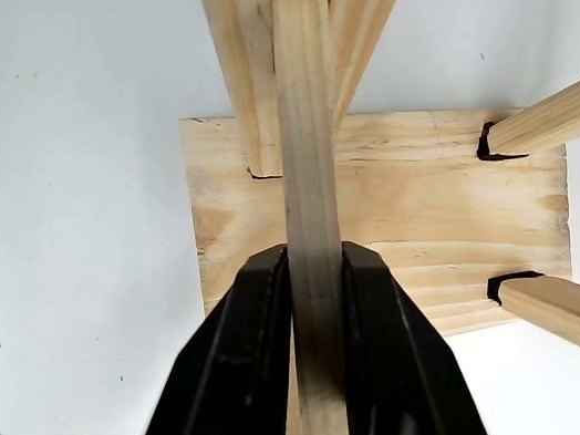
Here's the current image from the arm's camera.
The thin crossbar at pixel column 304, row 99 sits 8.2 centimeters from the camera.
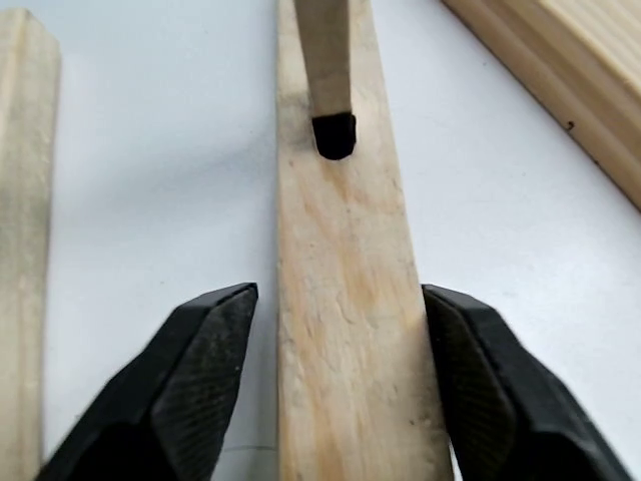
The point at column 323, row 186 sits 9.3 centimeters from the camera.
